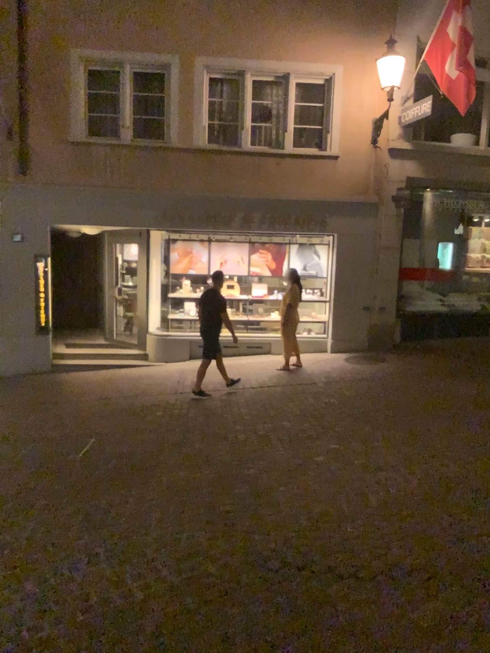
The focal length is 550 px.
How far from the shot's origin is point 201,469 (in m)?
4.64

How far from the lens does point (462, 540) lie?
322 centimetres

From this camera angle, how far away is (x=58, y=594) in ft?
9.35

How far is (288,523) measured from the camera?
11.7 feet

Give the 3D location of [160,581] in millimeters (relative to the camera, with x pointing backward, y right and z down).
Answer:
(-2926, -446, 1405)

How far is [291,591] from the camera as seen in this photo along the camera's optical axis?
278cm

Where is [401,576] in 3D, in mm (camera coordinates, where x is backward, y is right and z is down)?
(-2871, 823, 1352)

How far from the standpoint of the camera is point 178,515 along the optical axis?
3.75 m

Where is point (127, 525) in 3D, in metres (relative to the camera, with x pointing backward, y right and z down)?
(-3.62, -0.77, 1.37)

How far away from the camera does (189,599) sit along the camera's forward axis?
9.04 feet

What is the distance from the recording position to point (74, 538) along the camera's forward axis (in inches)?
137

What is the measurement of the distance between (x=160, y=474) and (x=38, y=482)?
1.00m

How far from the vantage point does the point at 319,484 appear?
418cm

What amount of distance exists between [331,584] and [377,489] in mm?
1296
